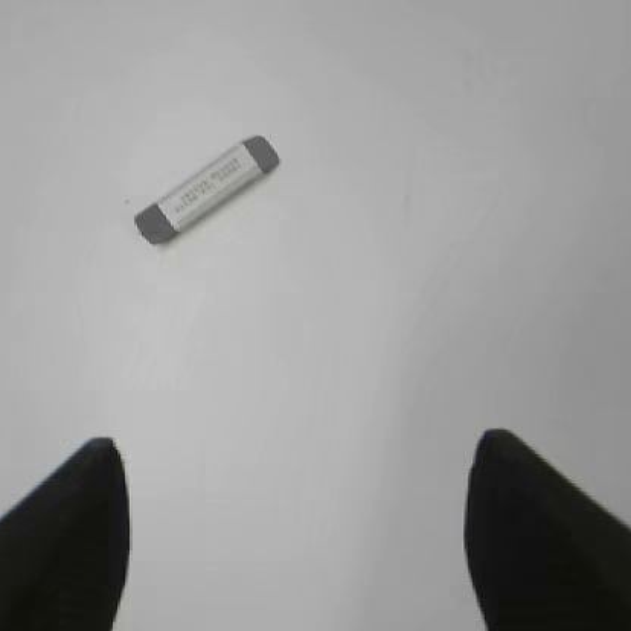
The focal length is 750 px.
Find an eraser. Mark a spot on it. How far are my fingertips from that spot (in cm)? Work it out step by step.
Where the fingertips would meet: at (299, 494), depth: about 12.1 cm
Eraser: at (233, 171), depth: about 31.0 cm
Forward = object depth - fingertip depth = 31.0 - 12.1 = 18.9 cm
Right of the fingertips: about -2.9 cm
Down from the fingertips: about -9.4 cm
Straight-line distance = sqrt(forward^2 + right^2 + down^2) = sqrt(18.9^2 + (-2.9)^2 + (-9.4)^2) = 21.3 cm
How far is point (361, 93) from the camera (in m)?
0.32
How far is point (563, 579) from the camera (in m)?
0.09
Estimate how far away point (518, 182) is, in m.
0.31
